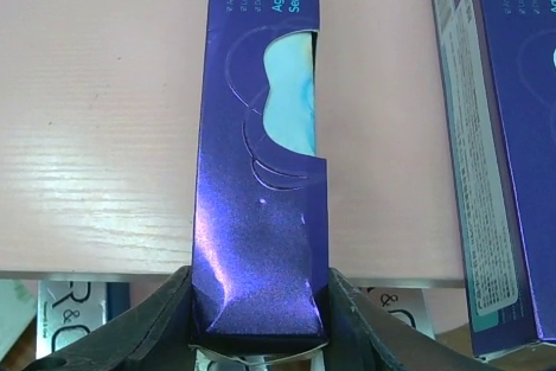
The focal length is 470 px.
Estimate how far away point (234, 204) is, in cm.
13.6
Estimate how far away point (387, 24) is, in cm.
21.8
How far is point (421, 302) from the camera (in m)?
0.299
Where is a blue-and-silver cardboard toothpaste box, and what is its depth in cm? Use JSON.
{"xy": [261, 211], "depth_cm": 13.5}
